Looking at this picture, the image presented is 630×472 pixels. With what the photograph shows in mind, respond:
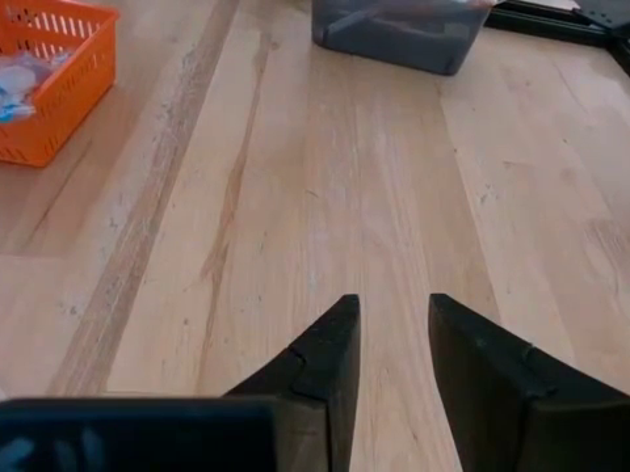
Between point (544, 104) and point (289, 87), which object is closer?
point (289, 87)

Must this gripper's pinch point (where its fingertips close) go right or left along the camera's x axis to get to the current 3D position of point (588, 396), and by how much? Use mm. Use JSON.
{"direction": "right", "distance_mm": 17}

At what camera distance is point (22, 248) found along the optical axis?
0.894 feet

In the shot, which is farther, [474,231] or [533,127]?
[533,127]

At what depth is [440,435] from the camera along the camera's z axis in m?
0.223

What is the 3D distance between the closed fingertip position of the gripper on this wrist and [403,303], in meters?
0.175

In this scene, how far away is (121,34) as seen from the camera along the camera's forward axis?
0.448m

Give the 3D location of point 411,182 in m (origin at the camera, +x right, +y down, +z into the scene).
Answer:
(0.083, -0.045, 0.355)

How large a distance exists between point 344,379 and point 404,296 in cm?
21.8

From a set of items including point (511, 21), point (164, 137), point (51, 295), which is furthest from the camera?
point (511, 21)

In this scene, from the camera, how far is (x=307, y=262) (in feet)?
0.949

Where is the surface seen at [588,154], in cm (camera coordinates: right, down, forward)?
(28.7, -8.6, 41.7)

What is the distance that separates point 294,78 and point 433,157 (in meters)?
0.168

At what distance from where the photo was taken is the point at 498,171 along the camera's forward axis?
37.9cm

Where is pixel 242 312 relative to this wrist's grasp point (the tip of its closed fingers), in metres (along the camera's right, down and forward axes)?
(-0.063, 0.027, 0.152)

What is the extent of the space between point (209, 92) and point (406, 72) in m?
0.222

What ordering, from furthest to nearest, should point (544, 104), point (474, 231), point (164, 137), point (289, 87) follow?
1. point (544, 104)
2. point (289, 87)
3. point (164, 137)
4. point (474, 231)

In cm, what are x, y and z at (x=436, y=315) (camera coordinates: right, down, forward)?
(2.8, 1.8, 9.4)

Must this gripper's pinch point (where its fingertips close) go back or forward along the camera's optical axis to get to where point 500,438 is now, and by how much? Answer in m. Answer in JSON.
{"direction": "back", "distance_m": 0.045}

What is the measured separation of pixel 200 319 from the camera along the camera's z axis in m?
0.254

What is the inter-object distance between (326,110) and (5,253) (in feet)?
0.899

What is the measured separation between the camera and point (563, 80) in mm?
517

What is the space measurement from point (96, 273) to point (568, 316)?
314 millimetres

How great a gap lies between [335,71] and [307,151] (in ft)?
0.466

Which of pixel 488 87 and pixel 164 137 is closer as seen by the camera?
pixel 164 137

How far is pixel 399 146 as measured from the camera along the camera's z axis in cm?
38.5

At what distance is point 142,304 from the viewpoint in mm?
257
